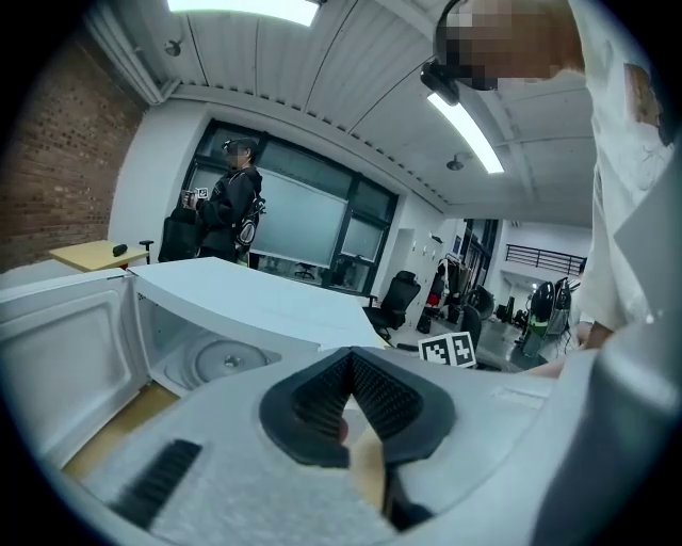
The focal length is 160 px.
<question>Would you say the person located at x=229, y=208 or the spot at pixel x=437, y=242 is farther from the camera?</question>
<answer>The spot at pixel x=437, y=242</answer>
